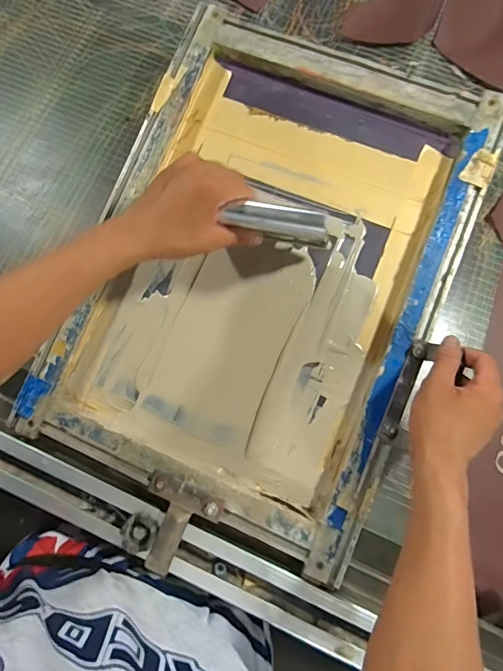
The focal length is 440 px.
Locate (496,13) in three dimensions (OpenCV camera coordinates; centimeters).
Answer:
(37.8, -50.3, 67.6)

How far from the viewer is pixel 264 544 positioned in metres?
0.49

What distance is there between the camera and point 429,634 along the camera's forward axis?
14.02 inches

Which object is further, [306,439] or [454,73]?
[454,73]

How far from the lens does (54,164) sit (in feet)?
1.89

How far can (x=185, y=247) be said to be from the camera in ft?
1.28

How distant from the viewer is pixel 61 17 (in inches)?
24.65

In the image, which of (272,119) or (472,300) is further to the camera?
(472,300)

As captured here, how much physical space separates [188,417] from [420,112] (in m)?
0.45

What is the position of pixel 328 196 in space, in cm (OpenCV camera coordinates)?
(8.9, -16.9, 52.4)

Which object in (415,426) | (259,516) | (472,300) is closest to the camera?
(415,426)

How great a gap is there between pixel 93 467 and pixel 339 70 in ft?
1.78

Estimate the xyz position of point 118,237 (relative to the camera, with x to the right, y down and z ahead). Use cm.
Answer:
(-11.4, -8.4, 36.0)

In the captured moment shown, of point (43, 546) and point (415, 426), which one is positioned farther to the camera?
point (43, 546)

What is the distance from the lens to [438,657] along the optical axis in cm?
34.7

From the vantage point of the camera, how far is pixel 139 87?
0.61 meters

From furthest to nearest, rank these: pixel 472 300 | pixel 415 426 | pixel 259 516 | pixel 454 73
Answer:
pixel 454 73
pixel 472 300
pixel 259 516
pixel 415 426

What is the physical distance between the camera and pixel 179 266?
0.52 meters

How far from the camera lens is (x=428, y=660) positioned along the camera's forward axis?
346 mm

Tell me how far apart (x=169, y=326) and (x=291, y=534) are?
257 mm

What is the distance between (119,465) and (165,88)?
44.8 cm

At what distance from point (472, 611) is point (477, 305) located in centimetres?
34.8

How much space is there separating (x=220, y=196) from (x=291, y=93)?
0.24 m
